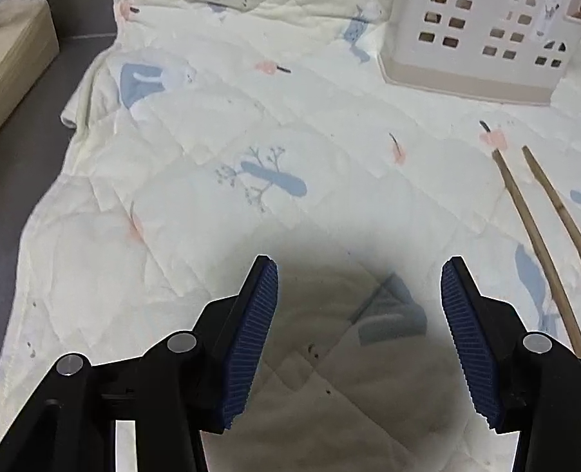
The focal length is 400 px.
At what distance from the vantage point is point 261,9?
355 mm

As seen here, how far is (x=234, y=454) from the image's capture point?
158 mm

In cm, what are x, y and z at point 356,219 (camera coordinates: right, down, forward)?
(4.0, -1.0, 24.0)

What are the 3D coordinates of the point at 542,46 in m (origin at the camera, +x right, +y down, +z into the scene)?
(0.230, -0.171, 0.281)

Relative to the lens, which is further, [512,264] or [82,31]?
[82,31]

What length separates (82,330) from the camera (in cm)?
18.6

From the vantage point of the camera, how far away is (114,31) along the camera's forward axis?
0.379 meters

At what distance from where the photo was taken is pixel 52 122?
0.293 metres

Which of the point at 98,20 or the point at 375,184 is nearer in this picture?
the point at 375,184

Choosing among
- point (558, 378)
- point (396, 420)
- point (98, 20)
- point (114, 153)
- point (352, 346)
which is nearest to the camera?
point (558, 378)

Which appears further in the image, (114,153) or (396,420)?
(114,153)

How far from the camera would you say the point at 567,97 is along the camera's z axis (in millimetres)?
358

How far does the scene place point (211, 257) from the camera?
21.9 centimetres

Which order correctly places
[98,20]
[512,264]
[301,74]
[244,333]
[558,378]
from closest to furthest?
[558,378] < [244,333] < [512,264] < [301,74] < [98,20]

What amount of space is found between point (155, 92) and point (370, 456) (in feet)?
0.952

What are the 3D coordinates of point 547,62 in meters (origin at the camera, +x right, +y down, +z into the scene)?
(0.247, -0.162, 0.298)

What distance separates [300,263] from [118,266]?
103 mm

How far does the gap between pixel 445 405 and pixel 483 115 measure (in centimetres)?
25.7

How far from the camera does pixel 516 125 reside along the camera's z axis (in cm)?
30.4

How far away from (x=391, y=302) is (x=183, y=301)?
4.31 inches

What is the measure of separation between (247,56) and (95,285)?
0.806 feet

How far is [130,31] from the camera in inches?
13.37

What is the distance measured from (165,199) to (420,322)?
166 millimetres
